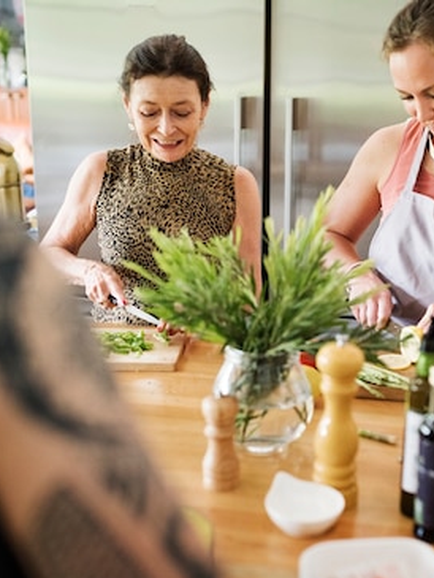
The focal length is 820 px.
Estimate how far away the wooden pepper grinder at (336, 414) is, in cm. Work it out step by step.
Opposite edges: (354, 345), (346, 508)
Actual size ≈ 23.0 cm
Size in pixels = √((354 - 346)² + (508 - 345)²) = 163 px
Depth = focal length × actual size / size in pixels = 820 × 23.0 / 163 = 115.7 cm
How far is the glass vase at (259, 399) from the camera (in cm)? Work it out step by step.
Opposite edges: (262, 355), (262, 454)
Actual size ≈ 15.3 cm
Size in pixels = 454 - 355 = 99 px
Depth = focal length × actual size / size in pixels = 820 × 15.3 / 99 = 126.7 cm
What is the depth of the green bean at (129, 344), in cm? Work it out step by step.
Opposite edges: (101, 342), (152, 342)
Actual size ≈ 11.0 cm
Size in pixels = 152 - 101 = 51 px
Depth = focal length × actual size / size in pixels = 820 × 11.0 / 51 = 176.9 cm
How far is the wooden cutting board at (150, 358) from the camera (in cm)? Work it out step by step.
Opposite edges: (94, 333), (187, 339)
Actual size ≈ 19.0 cm
Size in pixels = √((187 - 94)² + (339 - 333)²) = 93 px
Depth = focal length × actual size / size in pixels = 820 × 19.0 / 93 = 167.5 cm
